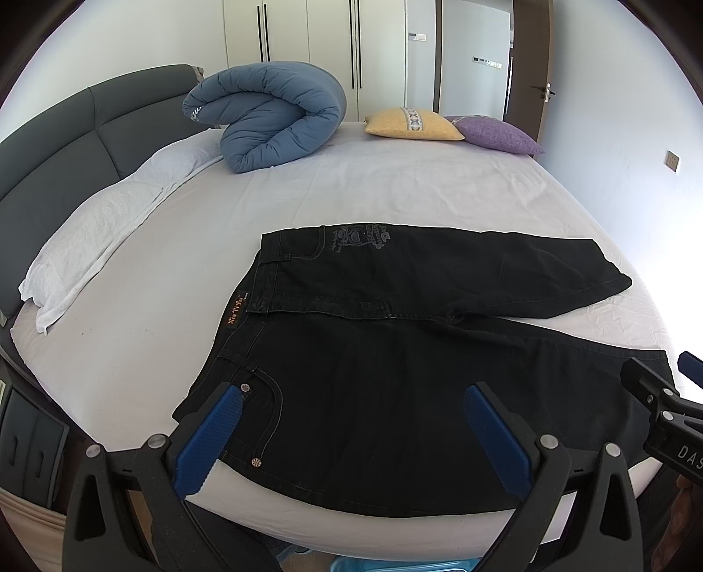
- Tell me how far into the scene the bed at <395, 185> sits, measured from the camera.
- 24 inches
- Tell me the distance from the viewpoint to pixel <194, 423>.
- 3 inches
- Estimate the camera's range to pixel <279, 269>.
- 16 inches
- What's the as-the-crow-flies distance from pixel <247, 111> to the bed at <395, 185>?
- 24 inches
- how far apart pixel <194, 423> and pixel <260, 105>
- 38 inches
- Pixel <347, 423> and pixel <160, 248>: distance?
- 22 inches
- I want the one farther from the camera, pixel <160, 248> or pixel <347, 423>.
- Pixel <160, 248>
